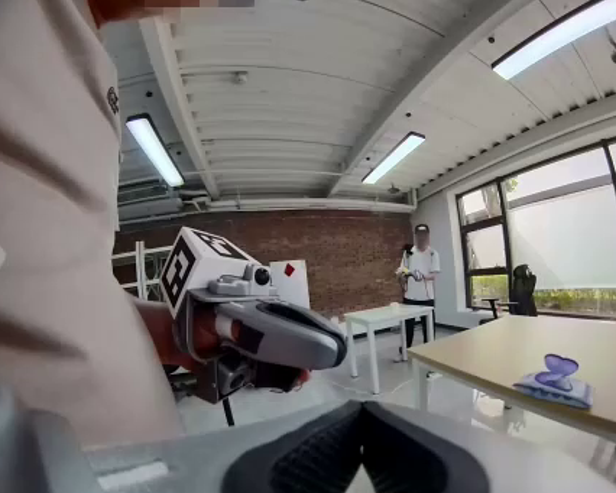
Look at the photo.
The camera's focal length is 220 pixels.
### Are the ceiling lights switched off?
No, they're lit

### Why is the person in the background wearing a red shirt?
The person in the background is actually wearing a white shirt, not a red one.

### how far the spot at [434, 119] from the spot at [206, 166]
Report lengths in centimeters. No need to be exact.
308

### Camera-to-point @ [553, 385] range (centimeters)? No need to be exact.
28

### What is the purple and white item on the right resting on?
A light wooden table

